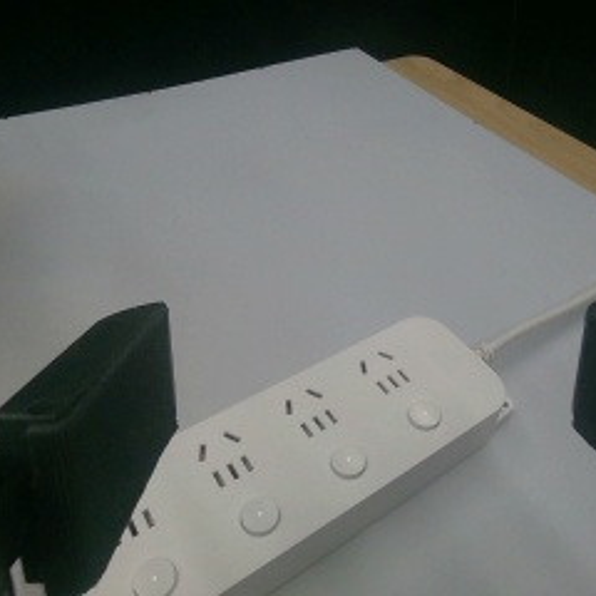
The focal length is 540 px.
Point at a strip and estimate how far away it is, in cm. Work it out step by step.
Pixel: (311, 448)
Opposite edges: (237, 406), (335, 546)
Apparent size = √((335 − 237)² + (546 − 406)²) = 171 px
Actual size ≈ 7.2 cm
Depth = focal length × actual size / apparent size = 540 × 7.2 / 171 = 22.7 cm
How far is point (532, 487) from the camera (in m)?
0.255
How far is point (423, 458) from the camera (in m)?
0.228
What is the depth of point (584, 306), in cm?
34.4
